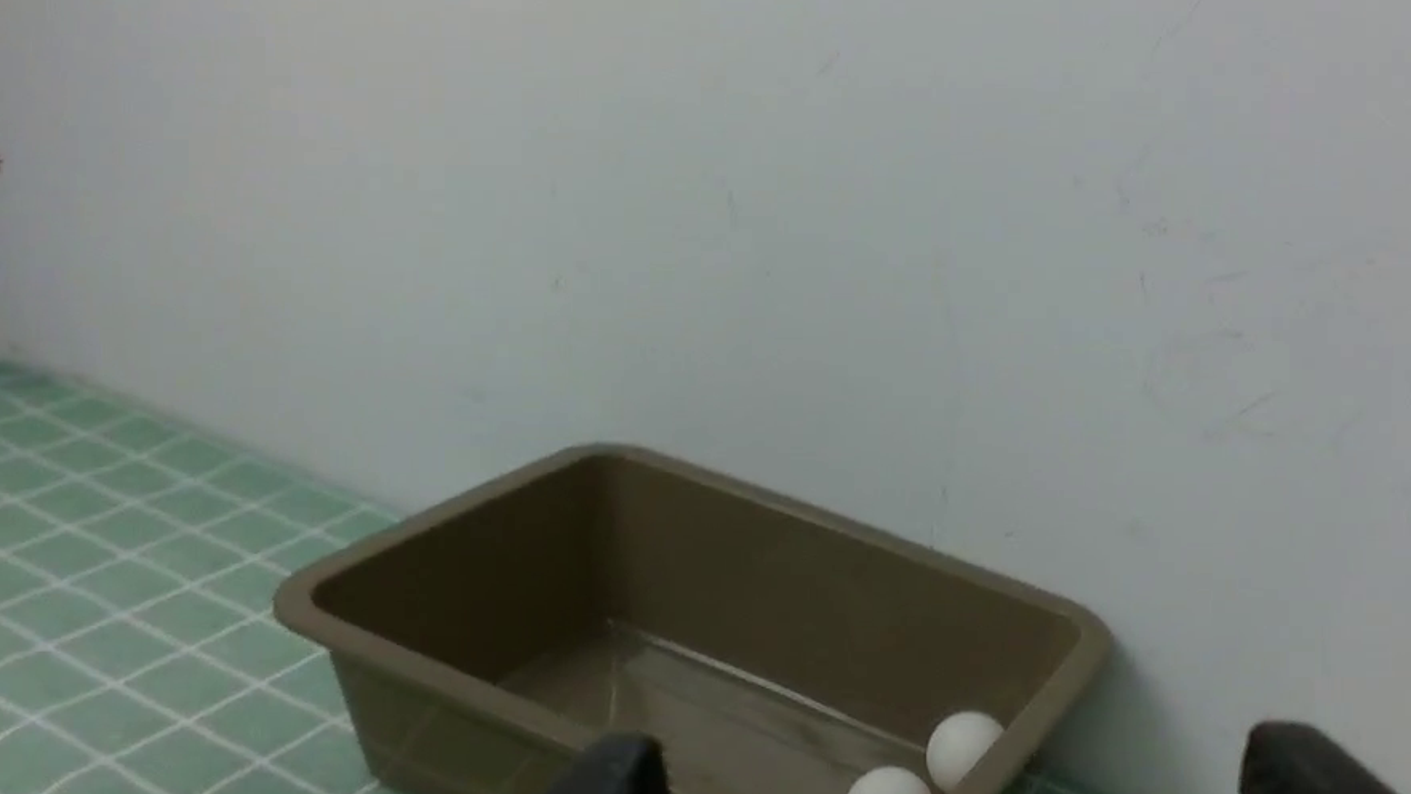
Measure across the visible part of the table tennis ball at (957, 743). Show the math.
Actual span ≈ 3.4 cm
Edges: (930, 775), (983, 714)
Span in pixels = √((983 − 930)² + (775 − 714)²) = 81 px
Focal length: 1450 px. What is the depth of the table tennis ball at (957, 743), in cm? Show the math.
Distance = focal length × actual span / span in pixels = 1450 × 3.4 / 81 = 60.9 cm
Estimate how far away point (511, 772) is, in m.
0.529
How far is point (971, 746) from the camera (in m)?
0.601
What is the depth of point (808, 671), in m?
0.685
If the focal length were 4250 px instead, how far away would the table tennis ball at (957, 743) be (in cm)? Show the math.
Distance = focal length × actual span / span in pixels = 4250 × 3.4 / 81 = 178.4 cm
